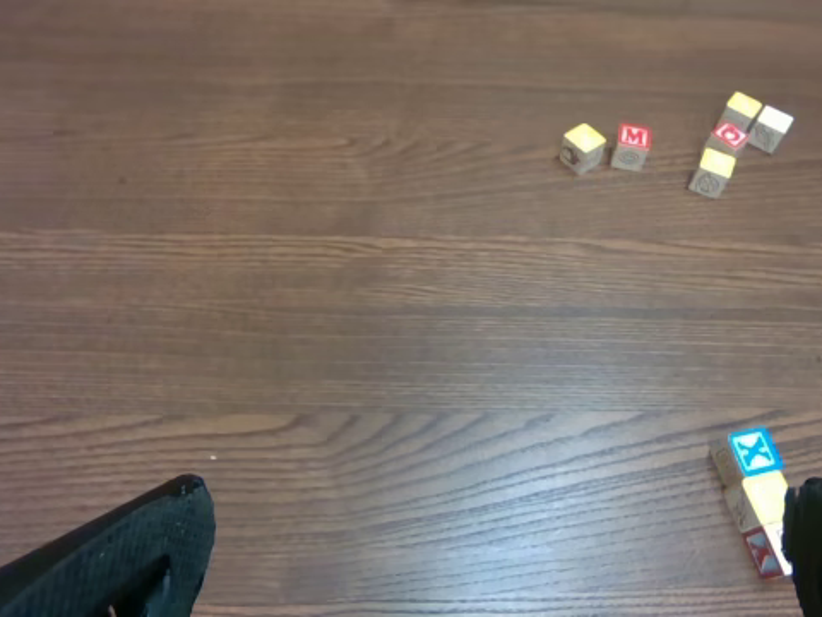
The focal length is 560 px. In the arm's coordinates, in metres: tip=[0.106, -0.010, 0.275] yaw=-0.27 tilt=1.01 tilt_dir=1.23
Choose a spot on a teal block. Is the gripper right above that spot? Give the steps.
Teal block: at (752, 455)
Going straight down, the gripper lands at: (443, 610)
Offset right in the picture ≈ 0.203 m
Offset up in the picture ≈ 0.092 m
Picture right, in the arm's axes = (cos(yaw), sin(yaw)) = (cos(-0.27), sin(-0.27)) = (0.964, -0.267)
Picture up, in the arm's axes = (-sin(yaw), cos(yaw)) = (0.267, 0.964)
Move = offset right × picture right + offset up × picture up = 0.203 × (0.964, -0.267) + 0.092 × (0.267, 0.964) = (0.220, 0.034) m
Goal = tip + move = (0.106, -0.010) + (0.220, 0.034) = (0.326, 0.024) m
Length of the move = √(0.220² + 0.034²) = 0.223 m
Lined up (within 0.02 m)? 0.223 ≥ 0.02, so no
